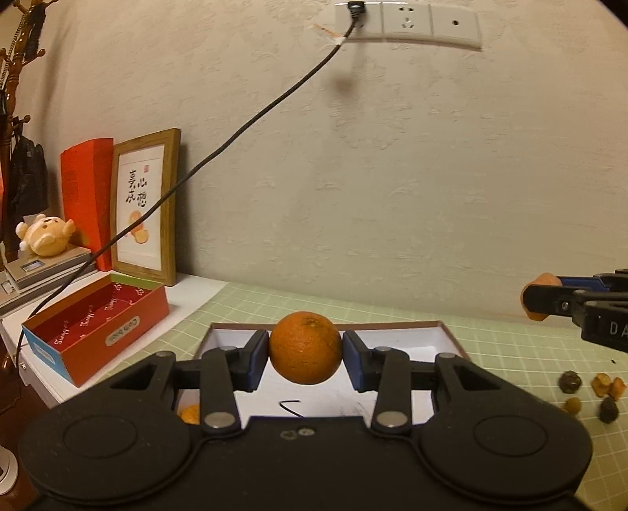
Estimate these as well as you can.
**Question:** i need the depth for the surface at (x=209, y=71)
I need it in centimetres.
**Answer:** Close to 50.4 cm.

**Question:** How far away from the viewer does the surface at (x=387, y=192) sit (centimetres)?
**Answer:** 48.4 cm or so.

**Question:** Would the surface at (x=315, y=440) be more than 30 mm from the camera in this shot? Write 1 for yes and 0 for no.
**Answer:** 1

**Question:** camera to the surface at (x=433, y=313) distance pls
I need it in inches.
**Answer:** The surface at (x=433, y=313) sits about 19.5 in away.

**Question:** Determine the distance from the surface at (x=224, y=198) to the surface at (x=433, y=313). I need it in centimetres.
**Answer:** I'd say 47.4 cm.

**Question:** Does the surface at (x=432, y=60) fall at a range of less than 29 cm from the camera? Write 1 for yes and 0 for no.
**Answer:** 0

